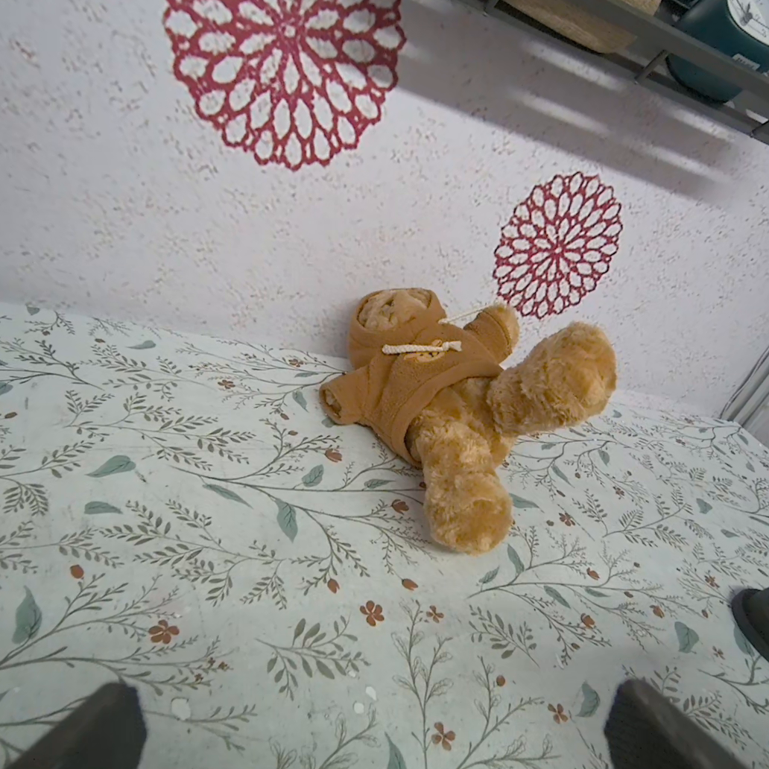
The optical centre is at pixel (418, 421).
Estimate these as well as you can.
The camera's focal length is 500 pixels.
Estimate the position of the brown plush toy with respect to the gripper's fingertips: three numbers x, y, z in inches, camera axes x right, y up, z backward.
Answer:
[1.7, 2.7, -13.1]
